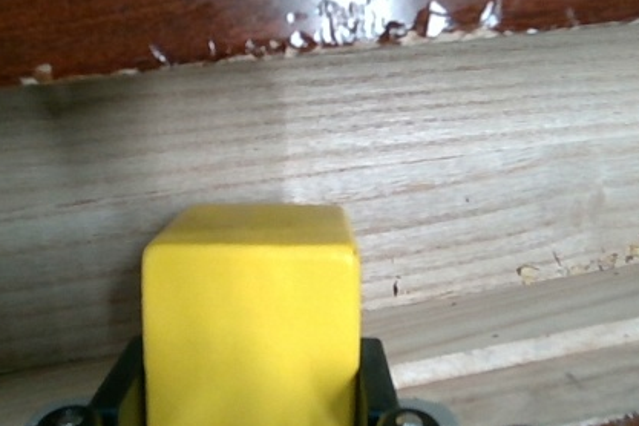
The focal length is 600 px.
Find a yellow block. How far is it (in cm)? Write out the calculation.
Pixel: (252, 284)
Edges: (143, 326), (359, 326)
Span in pixels = 359 − 143 = 216 px
True span ≈ 4.8 cm
Distance = focal length × true span ÷ span in pixels = 600 × 4.8 ÷ 216 = 13.3 cm
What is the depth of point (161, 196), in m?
0.203
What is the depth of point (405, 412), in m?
0.117
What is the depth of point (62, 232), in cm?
19.8
